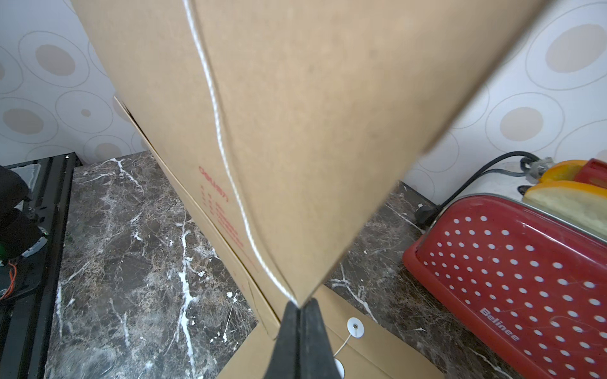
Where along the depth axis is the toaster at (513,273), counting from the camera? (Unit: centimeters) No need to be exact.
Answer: 26 centimeters
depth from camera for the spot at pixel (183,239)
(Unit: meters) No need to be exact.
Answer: 0.41 meters
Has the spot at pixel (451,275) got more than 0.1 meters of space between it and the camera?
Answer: Yep
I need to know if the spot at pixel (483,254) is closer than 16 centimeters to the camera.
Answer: Nope
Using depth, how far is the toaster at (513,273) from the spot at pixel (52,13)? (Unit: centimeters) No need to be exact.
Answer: 90 centimeters
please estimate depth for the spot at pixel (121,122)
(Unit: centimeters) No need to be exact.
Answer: 60 centimeters
